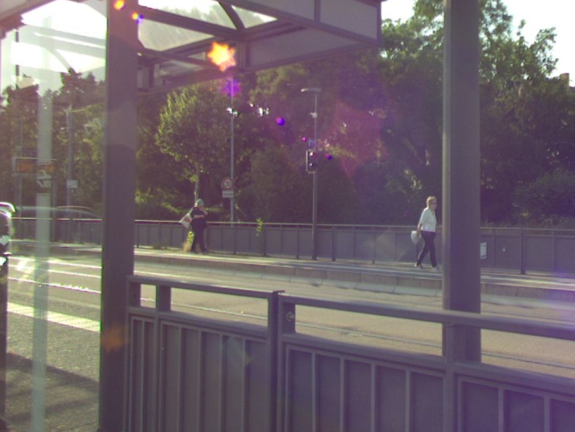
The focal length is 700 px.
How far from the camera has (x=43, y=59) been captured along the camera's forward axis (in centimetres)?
368

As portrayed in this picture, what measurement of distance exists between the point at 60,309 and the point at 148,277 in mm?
8931

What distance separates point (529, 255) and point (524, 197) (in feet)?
44.4

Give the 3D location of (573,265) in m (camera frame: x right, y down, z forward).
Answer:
(5.80, 0.98, 13.66)

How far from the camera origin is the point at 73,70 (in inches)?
285

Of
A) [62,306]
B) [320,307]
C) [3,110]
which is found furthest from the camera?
[320,307]

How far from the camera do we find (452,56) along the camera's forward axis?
6.45 feet

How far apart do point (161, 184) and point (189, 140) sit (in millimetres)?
16843

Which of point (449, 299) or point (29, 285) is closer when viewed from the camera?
point (449, 299)

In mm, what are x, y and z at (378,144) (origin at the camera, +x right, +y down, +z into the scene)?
(4102, -3147, 31213)

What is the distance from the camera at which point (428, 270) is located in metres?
16.2

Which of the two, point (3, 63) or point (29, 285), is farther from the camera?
point (29, 285)

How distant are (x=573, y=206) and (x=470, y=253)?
11736mm

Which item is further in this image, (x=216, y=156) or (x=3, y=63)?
(x=216, y=156)

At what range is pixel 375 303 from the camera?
39.8 ft

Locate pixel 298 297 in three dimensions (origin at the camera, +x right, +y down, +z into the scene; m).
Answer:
(0.23, 1.46, 13.27)

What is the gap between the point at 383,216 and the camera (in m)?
32.3

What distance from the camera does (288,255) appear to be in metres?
20.1

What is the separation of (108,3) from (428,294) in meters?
10.5

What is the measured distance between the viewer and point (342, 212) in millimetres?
39026

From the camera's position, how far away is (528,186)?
27.5 m

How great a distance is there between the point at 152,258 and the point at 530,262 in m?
10.6

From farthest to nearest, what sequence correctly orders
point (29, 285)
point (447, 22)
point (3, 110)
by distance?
point (29, 285)
point (3, 110)
point (447, 22)
